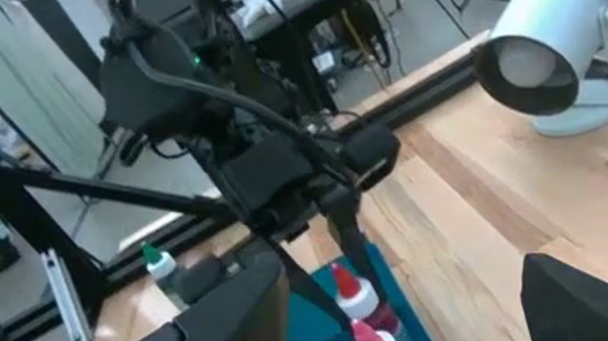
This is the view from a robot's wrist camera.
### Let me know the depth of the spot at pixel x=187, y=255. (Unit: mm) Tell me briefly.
About 796mm from the camera.

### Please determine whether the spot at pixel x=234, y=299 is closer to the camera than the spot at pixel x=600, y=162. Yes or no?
Yes

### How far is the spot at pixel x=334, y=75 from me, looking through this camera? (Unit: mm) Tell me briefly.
Depth: 3589mm.

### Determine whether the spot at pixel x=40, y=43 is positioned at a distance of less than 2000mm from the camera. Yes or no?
No

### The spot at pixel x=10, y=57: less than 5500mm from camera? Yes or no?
Yes

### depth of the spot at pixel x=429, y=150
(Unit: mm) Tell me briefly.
The spot at pixel x=429, y=150 sits about 692mm away.

